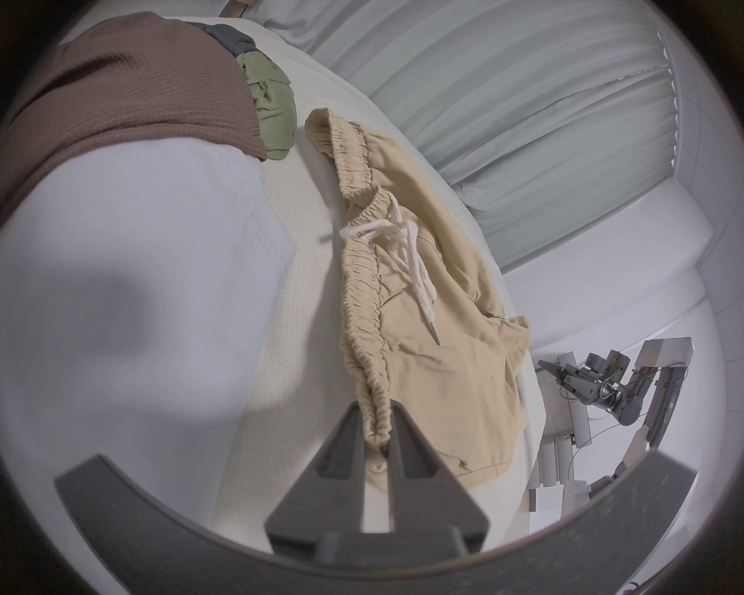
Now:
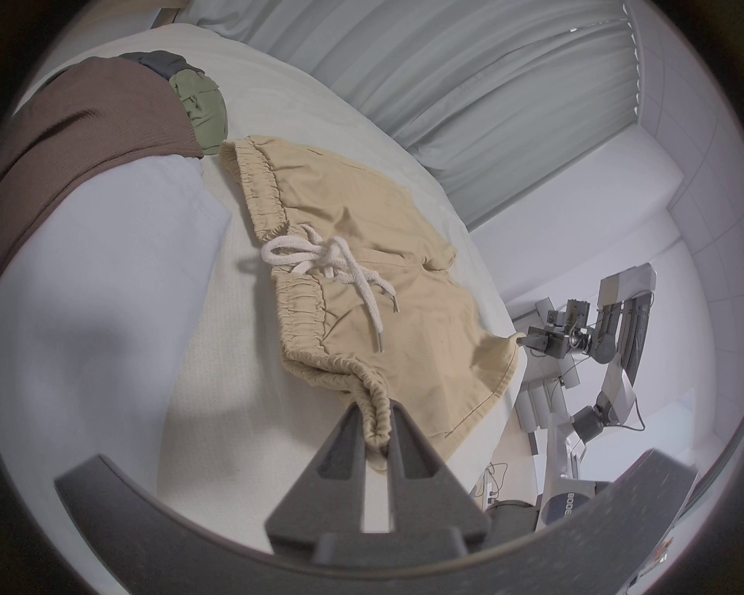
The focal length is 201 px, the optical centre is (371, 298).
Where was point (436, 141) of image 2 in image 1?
[481, 181]
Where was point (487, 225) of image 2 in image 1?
[519, 270]
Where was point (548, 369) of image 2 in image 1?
[561, 426]
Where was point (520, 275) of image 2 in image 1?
[546, 326]
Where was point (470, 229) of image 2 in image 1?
[503, 272]
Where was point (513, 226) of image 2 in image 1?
[545, 275]
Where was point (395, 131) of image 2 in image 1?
[442, 167]
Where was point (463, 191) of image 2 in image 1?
[500, 234]
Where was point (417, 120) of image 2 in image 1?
[466, 158]
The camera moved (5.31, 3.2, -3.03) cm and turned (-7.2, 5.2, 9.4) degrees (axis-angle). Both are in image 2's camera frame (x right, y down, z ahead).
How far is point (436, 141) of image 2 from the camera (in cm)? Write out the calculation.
Same point in image 1: (481, 181)
Lens distortion: too large to triangulate
Depth by eye ≈ 110.4 cm
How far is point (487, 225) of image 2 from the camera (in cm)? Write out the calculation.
Same point in image 1: (519, 270)
Lens distortion: too large to triangulate
Depth by eye ≈ 194.7 cm
